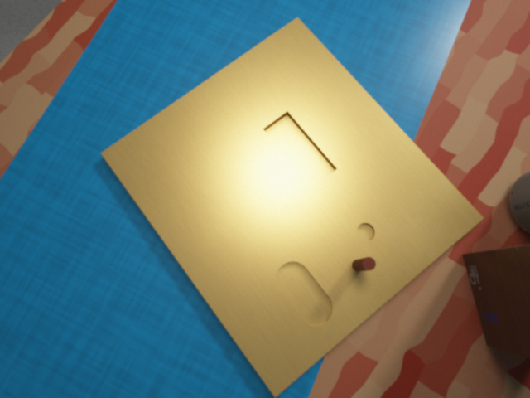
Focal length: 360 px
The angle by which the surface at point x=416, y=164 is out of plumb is 90 deg.
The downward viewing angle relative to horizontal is 77 deg.
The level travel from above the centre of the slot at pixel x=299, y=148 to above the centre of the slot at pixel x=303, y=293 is 4.1 inches.
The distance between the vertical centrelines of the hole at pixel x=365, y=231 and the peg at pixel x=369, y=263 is 1.0 inches.
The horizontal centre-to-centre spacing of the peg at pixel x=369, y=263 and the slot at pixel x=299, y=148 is 3.7 inches.
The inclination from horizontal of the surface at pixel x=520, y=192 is 90 deg.
